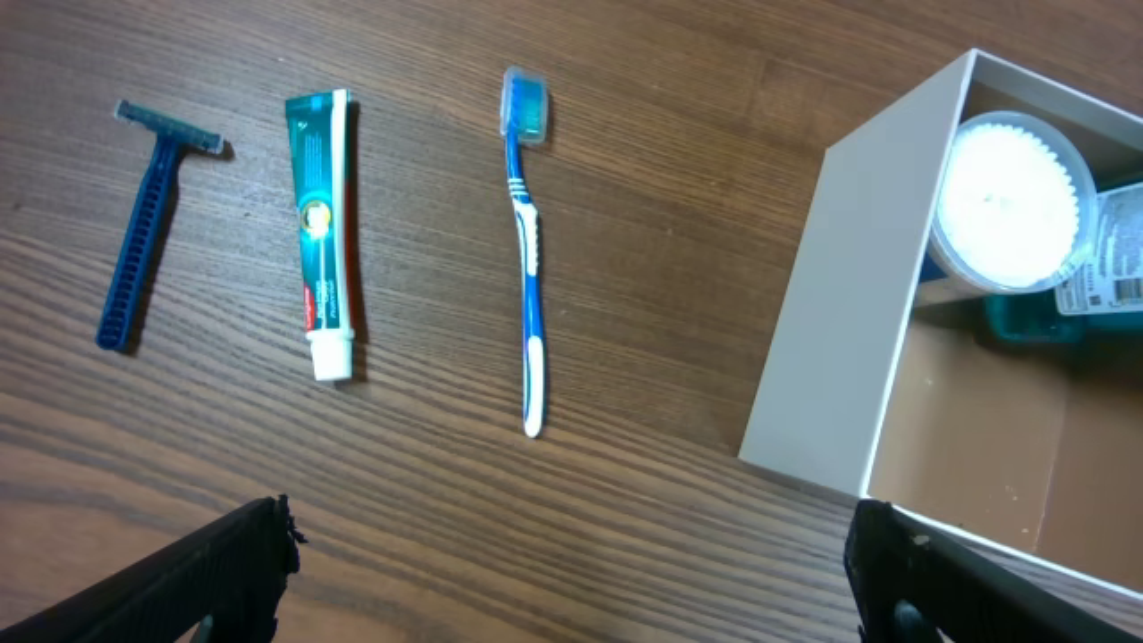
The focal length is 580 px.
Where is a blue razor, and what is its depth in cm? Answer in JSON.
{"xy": [175, 134], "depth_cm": 27.7}
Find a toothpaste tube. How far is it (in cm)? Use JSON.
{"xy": [315, 113], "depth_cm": 28.6}
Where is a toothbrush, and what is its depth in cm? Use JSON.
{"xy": [525, 88], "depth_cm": 30.1}
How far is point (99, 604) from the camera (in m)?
0.061
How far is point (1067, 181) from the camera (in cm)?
25.0
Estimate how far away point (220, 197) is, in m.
0.285
